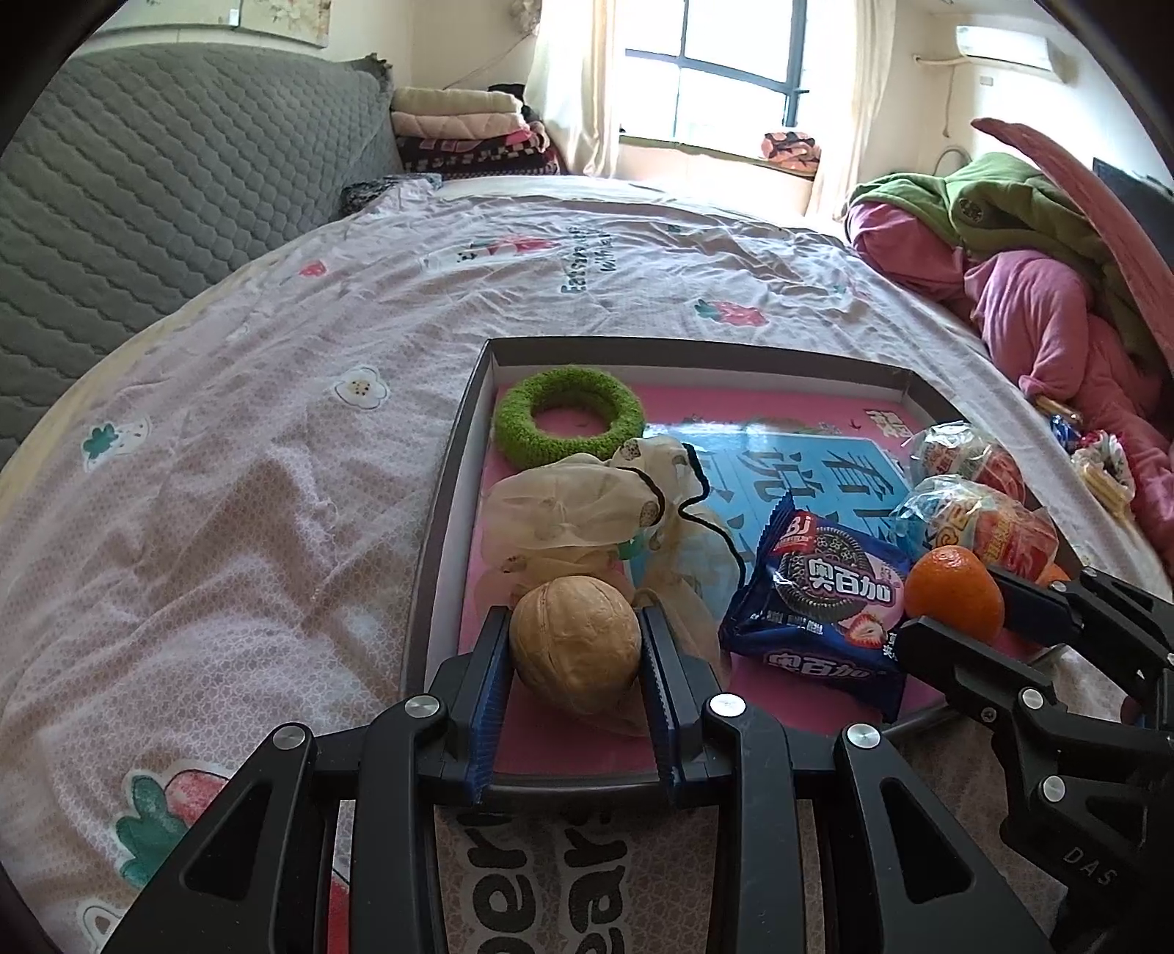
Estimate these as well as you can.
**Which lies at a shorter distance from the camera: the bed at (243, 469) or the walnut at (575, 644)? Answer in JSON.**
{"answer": "walnut"}

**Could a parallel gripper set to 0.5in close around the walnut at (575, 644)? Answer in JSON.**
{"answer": false}

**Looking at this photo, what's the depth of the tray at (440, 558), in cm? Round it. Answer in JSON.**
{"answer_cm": 14}

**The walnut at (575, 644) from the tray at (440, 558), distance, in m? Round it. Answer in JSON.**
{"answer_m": 0.06}

